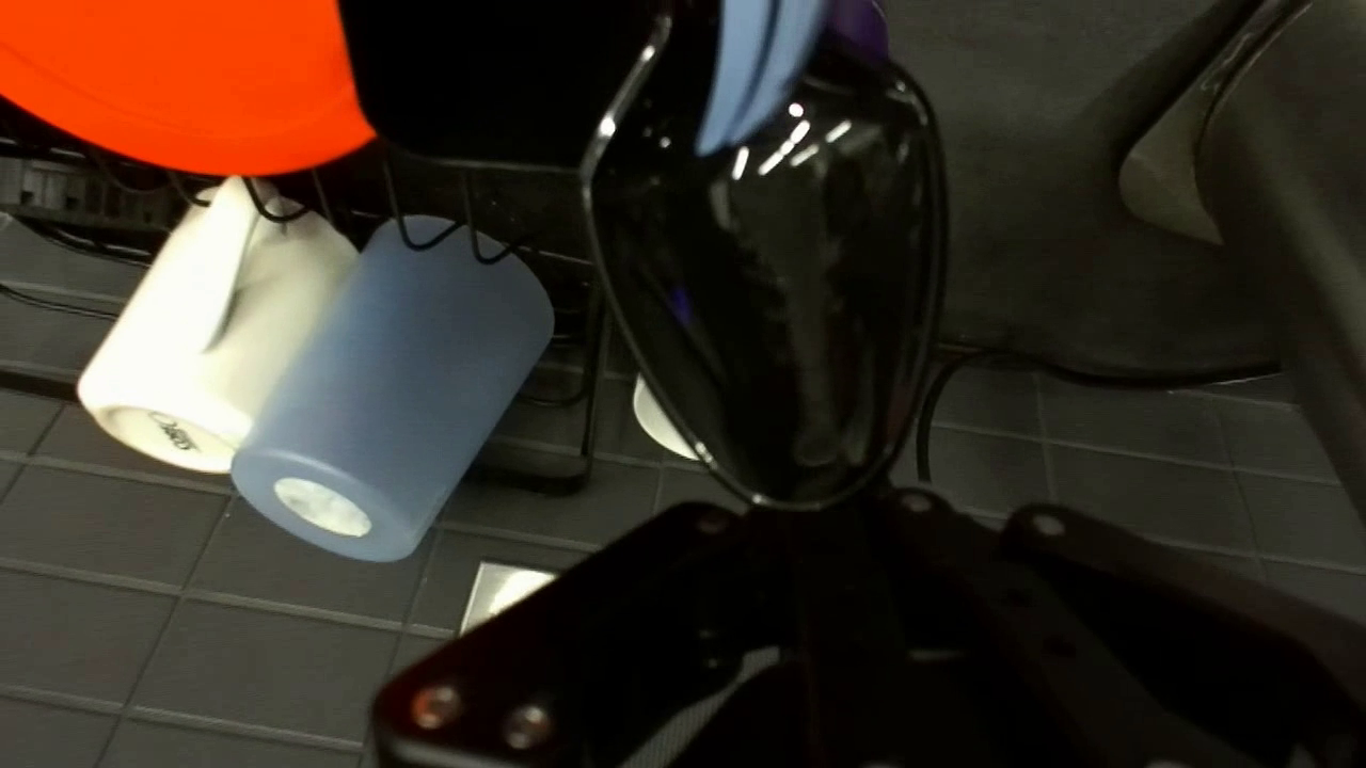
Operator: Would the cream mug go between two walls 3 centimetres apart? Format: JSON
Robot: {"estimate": false}
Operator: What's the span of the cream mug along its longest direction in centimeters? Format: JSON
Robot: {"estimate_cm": 10.6}
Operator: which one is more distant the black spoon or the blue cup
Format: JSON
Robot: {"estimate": "blue cup"}
